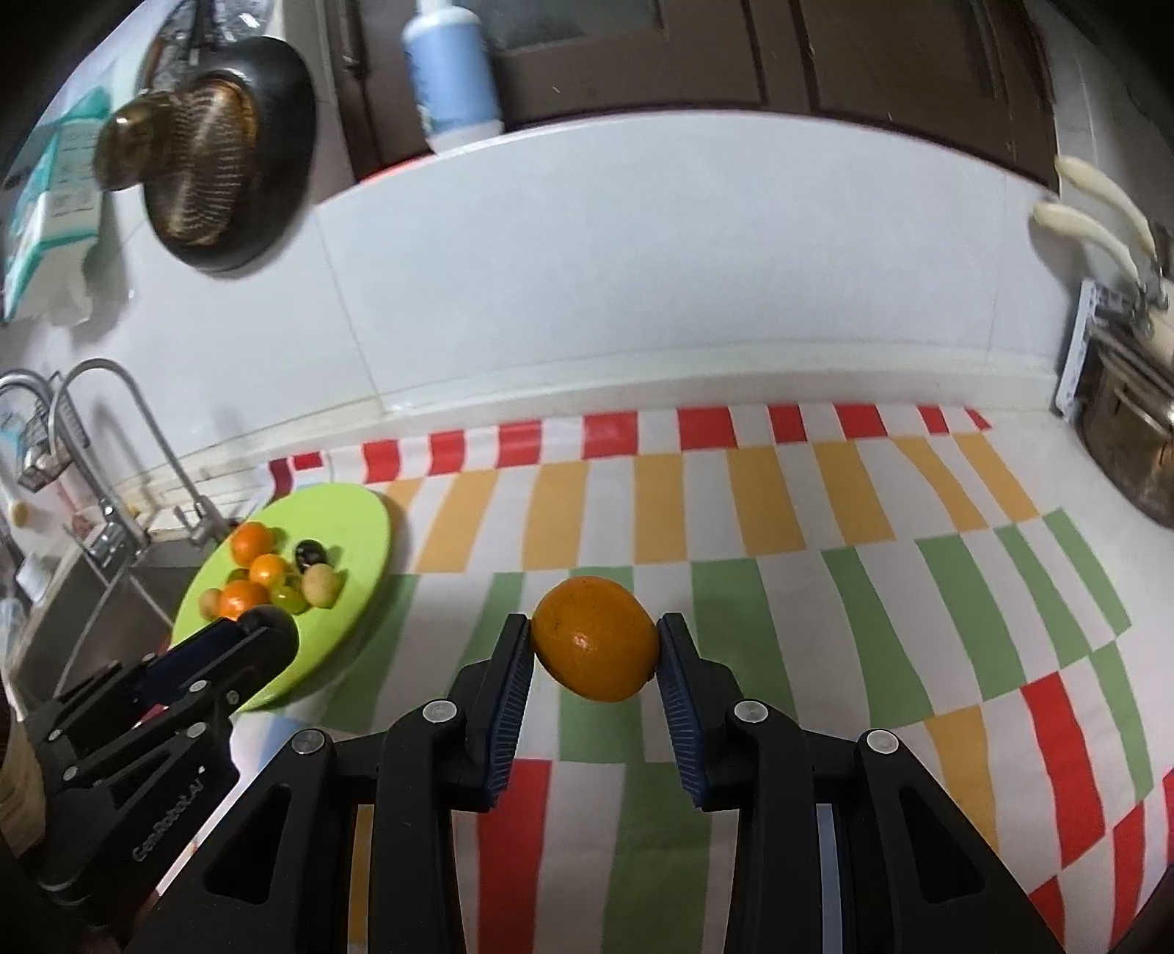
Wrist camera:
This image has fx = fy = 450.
- Reply with right or left: which side of the lime green plate at (348,518) is the orange at (593,637) on in the image?
= right
- Is the striped cloth at (862,558) positioned on the right or on the left of the orange at (593,637), as seen in the image?
= right
- Imagine someone sliding the dark fruit at (307,555) over to the orange at (593,637). Right or left, in the image?
= right
- So to get the dark fruit at (307,555) to the orange at (593,637), are we moving it closer to the camera or farther from the camera?
= closer
- With the camera as the reference point, is the lime green plate at (348,518) closer or farther than the orange at (593,637)?
= farther
- Is the orange at (593,637) too big across to fit between gripper fingers set to 2 centimetres?
= yes
- Moving the striped cloth at (862,558) so it sits at the orange at (593,637): farther from the camera, or closer to the camera?
= closer
